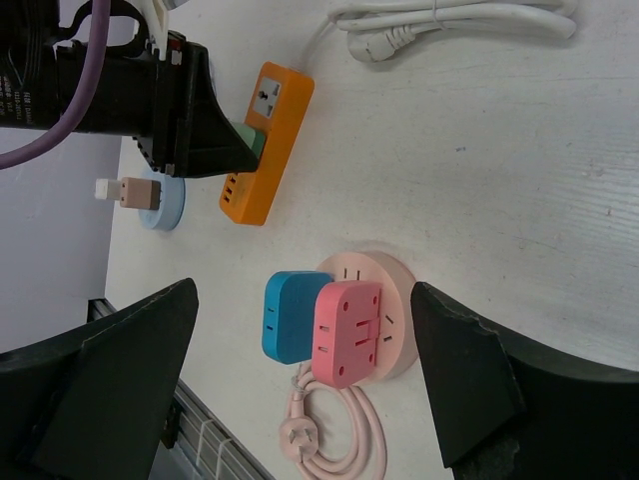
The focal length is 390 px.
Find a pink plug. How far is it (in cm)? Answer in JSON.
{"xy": [346, 305], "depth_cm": 24.2}
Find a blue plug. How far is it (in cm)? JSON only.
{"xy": [292, 290], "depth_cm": 27.3}
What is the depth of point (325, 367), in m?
0.236
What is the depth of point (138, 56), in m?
0.287
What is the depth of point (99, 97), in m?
0.263
